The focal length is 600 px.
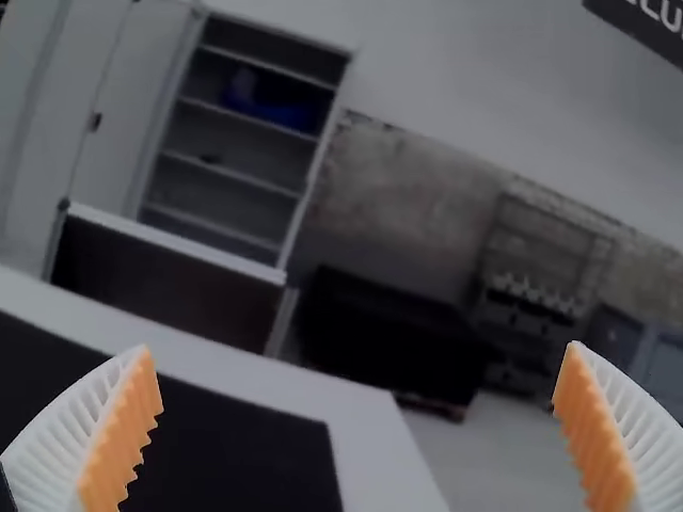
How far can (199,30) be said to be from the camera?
127.73 inches

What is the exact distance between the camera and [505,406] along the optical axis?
4033 millimetres

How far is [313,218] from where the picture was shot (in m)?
4.087

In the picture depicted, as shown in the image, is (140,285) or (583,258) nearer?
(140,285)

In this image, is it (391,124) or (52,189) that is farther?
(391,124)

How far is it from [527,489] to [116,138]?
3.143m

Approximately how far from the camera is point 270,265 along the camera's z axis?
3.843 meters

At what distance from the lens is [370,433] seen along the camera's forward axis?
1021mm

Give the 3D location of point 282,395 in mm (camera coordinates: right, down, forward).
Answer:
(-122, 233, 1052)

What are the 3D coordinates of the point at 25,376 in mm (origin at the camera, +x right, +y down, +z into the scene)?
(-460, 155, 702)

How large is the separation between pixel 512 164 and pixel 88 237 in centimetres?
311.4

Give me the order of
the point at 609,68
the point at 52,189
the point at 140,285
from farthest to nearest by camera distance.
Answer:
the point at 609,68
the point at 52,189
the point at 140,285

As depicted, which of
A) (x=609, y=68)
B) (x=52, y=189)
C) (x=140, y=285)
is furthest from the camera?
(x=609, y=68)

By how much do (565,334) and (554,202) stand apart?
3.344 feet

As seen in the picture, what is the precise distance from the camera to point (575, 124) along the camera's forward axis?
3.931m

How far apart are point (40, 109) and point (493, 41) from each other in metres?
3.171

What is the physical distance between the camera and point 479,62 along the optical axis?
3.814 meters

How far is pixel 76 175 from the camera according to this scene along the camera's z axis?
3384 mm

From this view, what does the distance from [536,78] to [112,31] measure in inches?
115.68

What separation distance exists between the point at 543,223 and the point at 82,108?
3.307m

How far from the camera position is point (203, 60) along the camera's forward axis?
141.62 inches

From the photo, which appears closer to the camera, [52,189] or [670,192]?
[52,189]

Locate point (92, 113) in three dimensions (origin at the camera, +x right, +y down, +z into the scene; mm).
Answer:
(-1638, -978, 3311)
